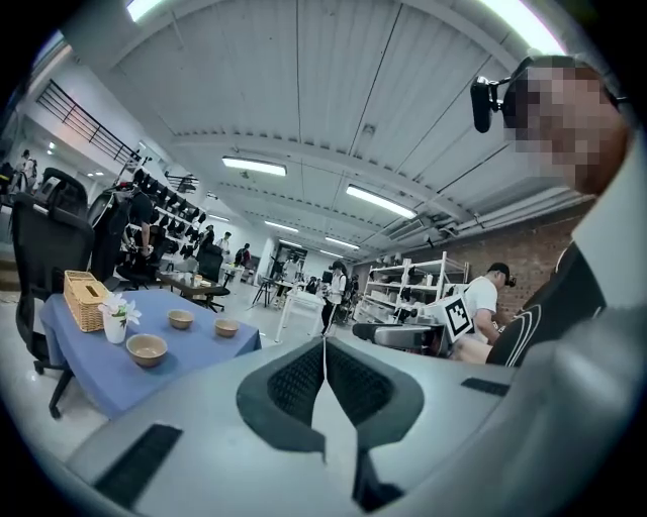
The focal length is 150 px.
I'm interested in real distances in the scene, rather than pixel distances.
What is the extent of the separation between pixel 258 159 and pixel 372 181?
6.681ft

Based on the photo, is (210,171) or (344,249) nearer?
(210,171)

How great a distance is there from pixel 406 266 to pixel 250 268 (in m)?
4.36

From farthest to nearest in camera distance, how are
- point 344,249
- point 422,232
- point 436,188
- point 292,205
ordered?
1. point 344,249
2. point 292,205
3. point 422,232
4. point 436,188

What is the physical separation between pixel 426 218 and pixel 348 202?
1.66 metres

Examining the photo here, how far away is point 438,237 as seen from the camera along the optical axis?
2765mm

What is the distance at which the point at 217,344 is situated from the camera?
19.08 inches

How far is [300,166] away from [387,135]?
1.52m

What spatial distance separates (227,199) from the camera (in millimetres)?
4074

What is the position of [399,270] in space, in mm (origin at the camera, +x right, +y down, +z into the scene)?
(1833, 203, 3328)

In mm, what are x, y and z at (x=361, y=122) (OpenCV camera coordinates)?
(456, -1588, 1349)

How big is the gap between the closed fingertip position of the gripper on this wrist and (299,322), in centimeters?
356.8

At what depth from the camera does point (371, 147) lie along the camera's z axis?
1.67 m

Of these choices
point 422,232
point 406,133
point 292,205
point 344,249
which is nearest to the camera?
point 406,133

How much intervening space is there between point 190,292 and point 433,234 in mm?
4169

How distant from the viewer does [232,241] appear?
4.62 m

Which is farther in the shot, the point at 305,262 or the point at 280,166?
the point at 305,262

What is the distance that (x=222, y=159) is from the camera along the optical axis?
200.2 centimetres

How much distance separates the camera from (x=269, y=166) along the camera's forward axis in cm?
203.5

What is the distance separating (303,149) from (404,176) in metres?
1.53

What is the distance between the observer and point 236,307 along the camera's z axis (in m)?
2.98

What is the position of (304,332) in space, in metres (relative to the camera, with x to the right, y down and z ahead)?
(-0.333, 1.433, 2.881)

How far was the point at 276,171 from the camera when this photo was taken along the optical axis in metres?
2.13

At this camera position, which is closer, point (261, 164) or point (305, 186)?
point (261, 164)

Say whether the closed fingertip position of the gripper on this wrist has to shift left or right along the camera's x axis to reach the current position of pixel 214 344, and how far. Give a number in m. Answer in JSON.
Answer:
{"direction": "left", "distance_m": 0.419}

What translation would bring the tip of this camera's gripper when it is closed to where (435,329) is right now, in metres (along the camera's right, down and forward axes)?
(0.170, 0.054, 0.084)

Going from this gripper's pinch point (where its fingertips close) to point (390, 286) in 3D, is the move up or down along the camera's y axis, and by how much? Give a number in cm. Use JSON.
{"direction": "down", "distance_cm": 52.1}
